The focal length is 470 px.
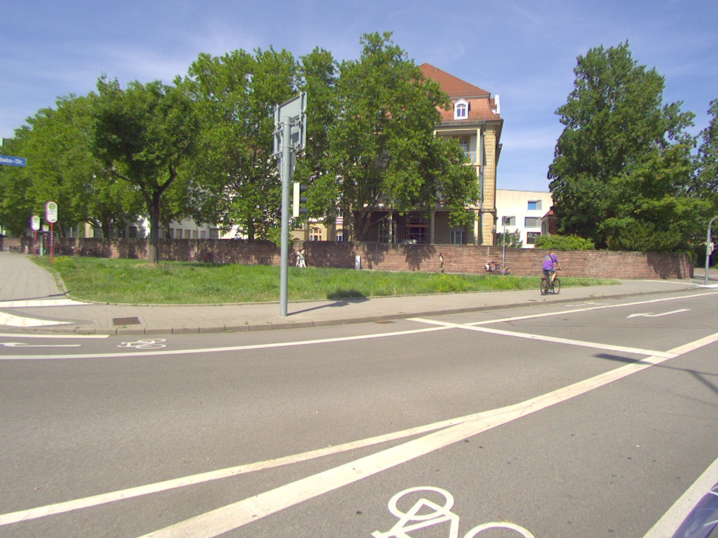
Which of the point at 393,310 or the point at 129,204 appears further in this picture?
the point at 129,204

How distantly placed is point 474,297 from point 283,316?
27.6ft

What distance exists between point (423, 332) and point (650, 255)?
3872 centimetres

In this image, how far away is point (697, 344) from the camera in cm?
894

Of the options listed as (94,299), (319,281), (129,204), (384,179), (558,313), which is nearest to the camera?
(94,299)

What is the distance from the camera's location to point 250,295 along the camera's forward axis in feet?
44.9

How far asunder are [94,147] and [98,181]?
2532 centimetres

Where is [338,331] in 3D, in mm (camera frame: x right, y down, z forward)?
(-431, 1269, 9905)

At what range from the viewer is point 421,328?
418 inches

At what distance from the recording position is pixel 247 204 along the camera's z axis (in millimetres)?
40540

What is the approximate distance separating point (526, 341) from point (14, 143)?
7112 cm

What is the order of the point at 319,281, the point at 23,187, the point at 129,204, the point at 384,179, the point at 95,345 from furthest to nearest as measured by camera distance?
the point at 23,187 → the point at 129,204 → the point at 384,179 → the point at 319,281 → the point at 95,345

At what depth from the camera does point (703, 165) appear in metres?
41.8

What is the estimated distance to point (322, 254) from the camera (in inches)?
1639

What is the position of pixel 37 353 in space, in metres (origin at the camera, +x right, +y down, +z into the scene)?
(-4.83, 1.22, 6.94)

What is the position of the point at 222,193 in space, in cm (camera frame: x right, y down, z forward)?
(-1325, -703, 4494)

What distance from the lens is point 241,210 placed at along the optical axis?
40855 millimetres

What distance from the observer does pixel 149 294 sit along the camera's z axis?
1304cm

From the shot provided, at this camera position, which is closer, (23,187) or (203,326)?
(203,326)

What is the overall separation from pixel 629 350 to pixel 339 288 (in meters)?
9.65

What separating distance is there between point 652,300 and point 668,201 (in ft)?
78.7

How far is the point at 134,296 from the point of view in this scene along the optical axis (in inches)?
489

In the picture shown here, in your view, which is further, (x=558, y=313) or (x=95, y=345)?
(x=558, y=313)
